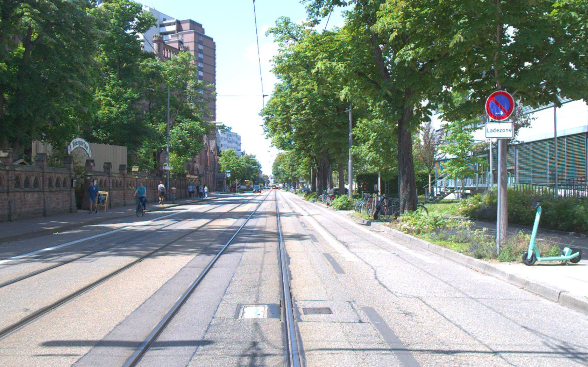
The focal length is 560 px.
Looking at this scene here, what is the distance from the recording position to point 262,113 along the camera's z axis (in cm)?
5959

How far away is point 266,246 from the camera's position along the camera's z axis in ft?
48.4

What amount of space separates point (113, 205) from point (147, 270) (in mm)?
28789

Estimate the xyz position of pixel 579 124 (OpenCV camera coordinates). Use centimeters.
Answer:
(1439, -283, 2869)

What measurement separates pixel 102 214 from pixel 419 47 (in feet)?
71.3

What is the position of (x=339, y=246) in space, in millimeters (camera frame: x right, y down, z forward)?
(1214, 1619, 15131)

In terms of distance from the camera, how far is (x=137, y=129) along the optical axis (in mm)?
49548

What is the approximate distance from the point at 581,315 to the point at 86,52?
98.2 ft

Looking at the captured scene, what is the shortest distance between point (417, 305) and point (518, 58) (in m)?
7.74

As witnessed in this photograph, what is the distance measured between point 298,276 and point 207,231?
10.3 m

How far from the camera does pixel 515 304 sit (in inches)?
311

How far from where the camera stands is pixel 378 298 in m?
7.98

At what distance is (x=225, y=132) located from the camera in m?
65.0

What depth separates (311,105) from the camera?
41402mm

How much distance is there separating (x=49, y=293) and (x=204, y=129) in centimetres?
5371

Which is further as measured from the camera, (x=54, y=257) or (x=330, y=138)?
(x=330, y=138)

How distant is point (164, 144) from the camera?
61.5 meters

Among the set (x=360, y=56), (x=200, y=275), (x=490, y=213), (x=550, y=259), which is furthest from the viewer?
(x=490, y=213)

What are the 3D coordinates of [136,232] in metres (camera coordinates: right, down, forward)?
(-5.53, 1.66, 19.71)

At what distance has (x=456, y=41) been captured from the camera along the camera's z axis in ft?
38.4

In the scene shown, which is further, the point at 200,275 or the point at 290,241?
the point at 290,241

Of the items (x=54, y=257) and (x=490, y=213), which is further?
(x=490, y=213)

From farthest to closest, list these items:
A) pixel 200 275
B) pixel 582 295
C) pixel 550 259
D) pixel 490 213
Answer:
pixel 490 213 → pixel 550 259 → pixel 200 275 → pixel 582 295
